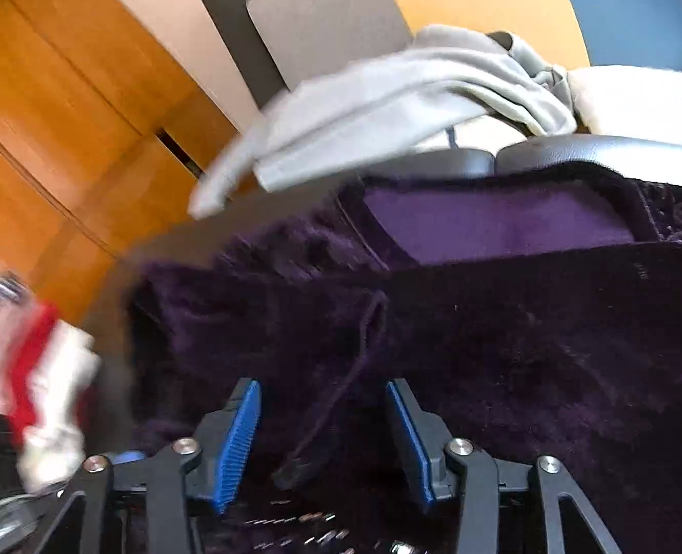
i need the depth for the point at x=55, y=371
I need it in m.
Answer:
I'd estimate 0.267 m.
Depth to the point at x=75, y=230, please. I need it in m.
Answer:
The camera is 0.662 m from the point at x=75, y=230.
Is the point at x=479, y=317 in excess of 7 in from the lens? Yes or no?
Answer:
no
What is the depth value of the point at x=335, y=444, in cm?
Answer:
The depth is 13.0 cm.
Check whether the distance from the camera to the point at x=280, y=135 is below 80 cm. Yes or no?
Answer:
yes
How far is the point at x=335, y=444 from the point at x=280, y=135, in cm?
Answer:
The distance is about 61.9 cm.
